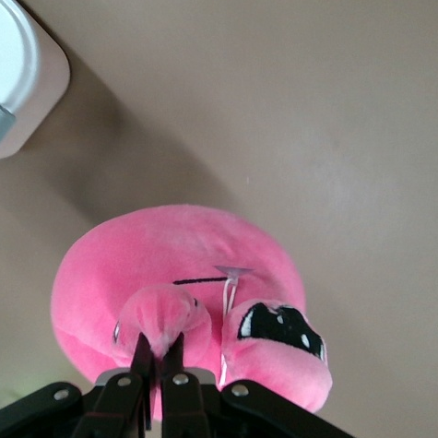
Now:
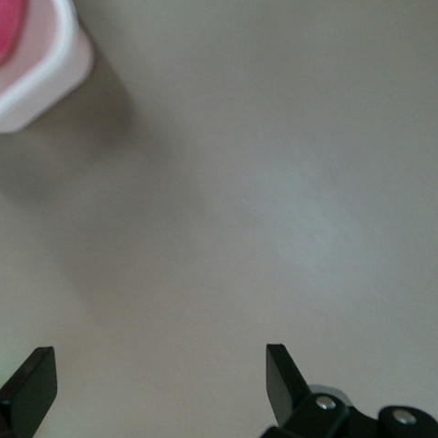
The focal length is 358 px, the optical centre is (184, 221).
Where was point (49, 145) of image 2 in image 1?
[47, 160]
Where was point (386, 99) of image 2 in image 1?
[374, 42]
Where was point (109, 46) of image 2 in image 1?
[82, 51]
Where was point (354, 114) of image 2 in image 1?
[342, 66]
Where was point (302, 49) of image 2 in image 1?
[275, 10]
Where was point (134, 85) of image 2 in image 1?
[114, 84]
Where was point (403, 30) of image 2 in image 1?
out of view
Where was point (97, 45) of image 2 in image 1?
[71, 53]
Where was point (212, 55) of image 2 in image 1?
[184, 37]
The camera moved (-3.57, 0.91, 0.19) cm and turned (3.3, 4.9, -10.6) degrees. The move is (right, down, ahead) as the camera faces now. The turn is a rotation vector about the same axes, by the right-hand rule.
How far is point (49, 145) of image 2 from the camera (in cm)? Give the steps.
Same point in image 1: (47, 160)
Lens distortion: small
Without the rotation = (47, 160) rotated by (-3.3, -4.9, 10.6) degrees = (25, 152)
Disparity in x = 25 - 49 = -24 px
Pixels from centre = 25 - 184 = -159 px
Depth = (focal length * move right - pixels from centre * move ahead) / disparity = (358 * (-3.57) - (-159) * 0.19) / (-24) = (-1278.06 - (-30.21)) / (-24) = -1247.85 / (-24) = 52.0 cm
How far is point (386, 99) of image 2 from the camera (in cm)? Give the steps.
Same point in image 1: (374, 42)
Lens distortion: small
Without the rotation = (374, 42) rotated by (-3.3, -4.9, 10.6) degrees = (358, 106)
Disparity in x = 358 - 386 = -28 px
Pixels from centre = 358 - 184 = 174 px
Depth = (focal length * move right - pixels from centre * move ahead) / disparity = (358 * (-3.57) - 174 * 0.19) / (-28) = (-1278.06 - 33.06) / (-28) = -1311.12 / (-28) = 46.8 cm
